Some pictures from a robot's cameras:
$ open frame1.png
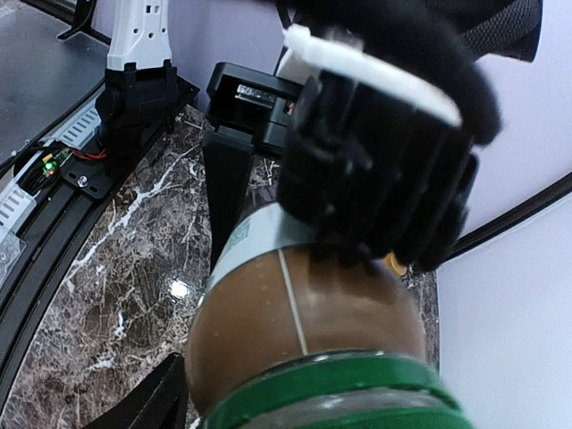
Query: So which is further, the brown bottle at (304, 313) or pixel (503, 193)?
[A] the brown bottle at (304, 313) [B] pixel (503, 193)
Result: B
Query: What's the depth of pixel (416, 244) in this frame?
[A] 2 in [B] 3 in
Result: A
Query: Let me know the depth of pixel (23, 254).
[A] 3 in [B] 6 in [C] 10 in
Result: C
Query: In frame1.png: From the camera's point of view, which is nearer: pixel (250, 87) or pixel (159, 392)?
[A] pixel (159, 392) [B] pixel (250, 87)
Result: A
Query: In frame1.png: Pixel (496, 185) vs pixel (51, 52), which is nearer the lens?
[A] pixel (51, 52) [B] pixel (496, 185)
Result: A
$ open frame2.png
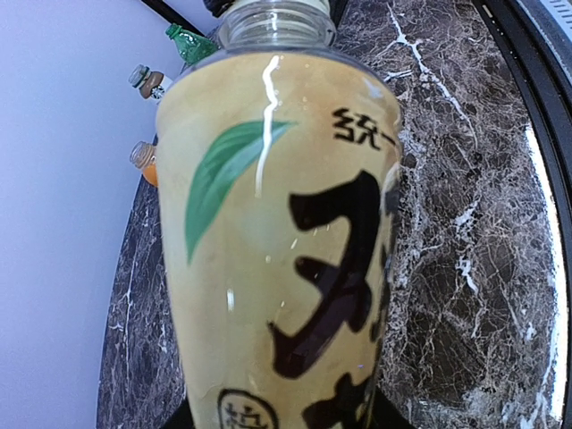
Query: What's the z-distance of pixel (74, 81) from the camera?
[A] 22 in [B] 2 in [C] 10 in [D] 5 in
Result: A
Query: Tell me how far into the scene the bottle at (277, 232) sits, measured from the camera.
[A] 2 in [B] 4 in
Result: A
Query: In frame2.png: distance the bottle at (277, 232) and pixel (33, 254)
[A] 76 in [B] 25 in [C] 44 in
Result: B
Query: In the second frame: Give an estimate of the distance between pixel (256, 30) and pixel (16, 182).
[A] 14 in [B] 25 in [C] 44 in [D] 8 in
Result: B
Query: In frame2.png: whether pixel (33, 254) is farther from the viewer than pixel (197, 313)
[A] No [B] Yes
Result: B
